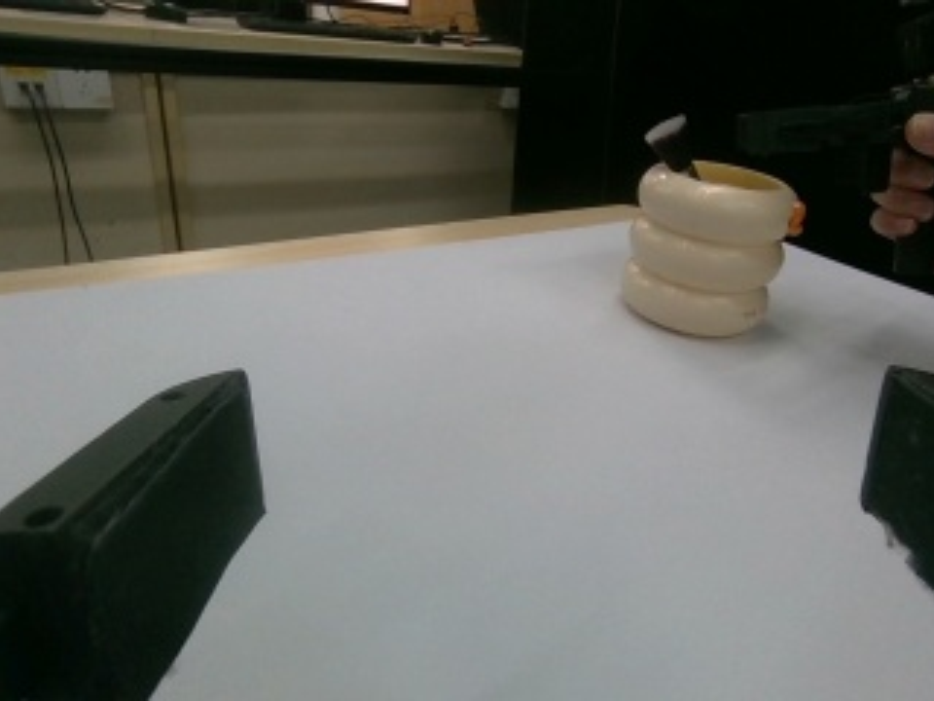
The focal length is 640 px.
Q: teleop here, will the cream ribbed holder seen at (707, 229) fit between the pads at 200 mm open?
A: Yes
